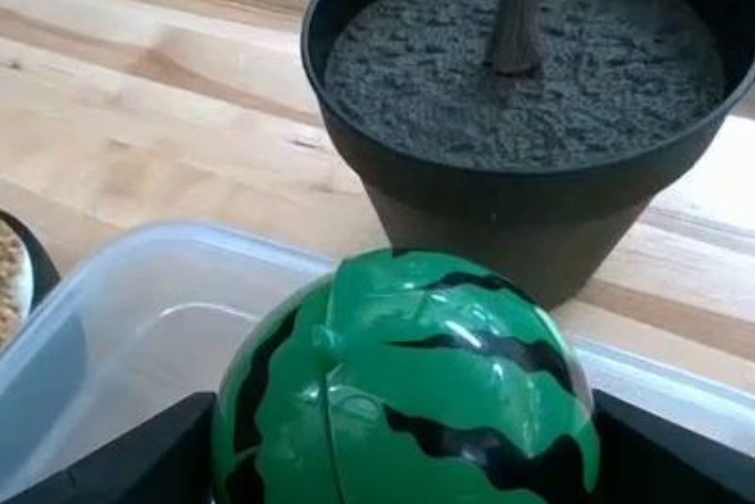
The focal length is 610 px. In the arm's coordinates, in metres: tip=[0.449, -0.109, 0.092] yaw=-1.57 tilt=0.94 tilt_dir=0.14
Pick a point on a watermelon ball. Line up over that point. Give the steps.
Watermelon ball: at (404, 446)
Spot straight below the gripper: (403, 416)
Offset right in the picture ≈ 0.002 m
Offset up in the picture ≈ -0.017 m
Picture right, in the arm's axes = (cos(yaw), sin(yaw)) = (cos(-1.57), sin(-1.57)) = (0.001, -1.000)
Picture up, in the arm's axes = (-sin(yaw), cos(yaw)) = (1.000, 0.001)
Move = offset right · picture right + offset up · picture up = 0.002 · (0.001, -1.000) + (-0.017) · (1.000, 0.001) = (-0.017, -0.002) m
New position = tip + move = (0.449, -0.109) + (-0.017, -0.002) = (0.432, -0.111) m
Length of the move = √((-0.017)² + (-0.002)²) = 0.017 m
Lined up to begin with (within 0.02 m)? 0.017 < 0.02, so yes
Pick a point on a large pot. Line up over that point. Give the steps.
Large pot: at (535, 223)
Spot straight below the gripper: (403, 416)
Offset right in the picture ≈ 0.033 m
Offset up in the picture ≈ 0.059 m
Picture right, in the arm's axes = (cos(yaw), sin(yaw)) = (cos(-1.57), sin(-1.57)) = (0.001, -1.000)
Picture up, in the arm's axes = (-sin(yaw), cos(yaw)) = (1.000, 0.001)
Move = offset right · picture right + offset up · picture up = 0.033 · (0.001, -1.000) + 0.059 · (1.000, 0.001) = (0.059, -0.033) m
New position = tip + move = (0.449, -0.109) + (0.059, -0.033) = (0.508, -0.142) m
Length of the move = √(0.059² + (-0.033)²) = 0.068 m
Lined up to begin with (within 0.02 m)? 0.068 ≥ 0.02, so no
